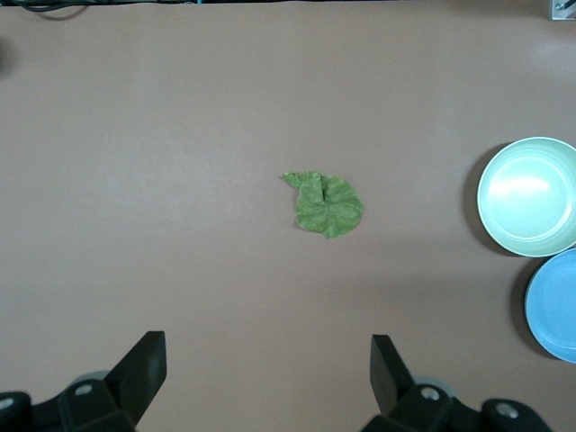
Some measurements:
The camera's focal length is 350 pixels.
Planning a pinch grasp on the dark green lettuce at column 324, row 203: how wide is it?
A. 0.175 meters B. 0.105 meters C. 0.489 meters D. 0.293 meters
B. 0.105 meters
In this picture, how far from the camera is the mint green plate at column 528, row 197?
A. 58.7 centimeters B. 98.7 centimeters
A. 58.7 centimeters
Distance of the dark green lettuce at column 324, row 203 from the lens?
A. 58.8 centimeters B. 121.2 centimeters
A. 58.8 centimeters
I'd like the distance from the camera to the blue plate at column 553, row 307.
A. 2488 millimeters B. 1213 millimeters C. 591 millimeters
C. 591 millimeters
